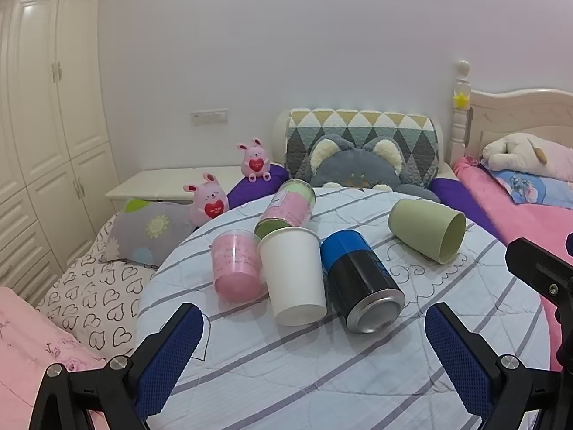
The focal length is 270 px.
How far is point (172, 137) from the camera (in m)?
1.457
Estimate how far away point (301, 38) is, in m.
1.056
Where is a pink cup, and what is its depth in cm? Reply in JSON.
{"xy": [236, 264], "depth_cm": 29.1}
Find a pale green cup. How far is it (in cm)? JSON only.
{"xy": [433, 228], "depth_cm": 33.4}
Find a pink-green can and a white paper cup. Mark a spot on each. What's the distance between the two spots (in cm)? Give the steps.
Pink-green can: pixel (292, 203), depth: about 39.4 cm
White paper cup: pixel (290, 252), depth: about 28.0 cm
Offset across the image: about 6.2 cm
Depth offset = 39.4 - 28.0 = 11.4 cm
Total distance = sqrt(offset across the image^2 + depth offset^2) = sqrt(6.2^2 + 11.4^2) = 13.0 cm
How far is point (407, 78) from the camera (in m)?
1.069
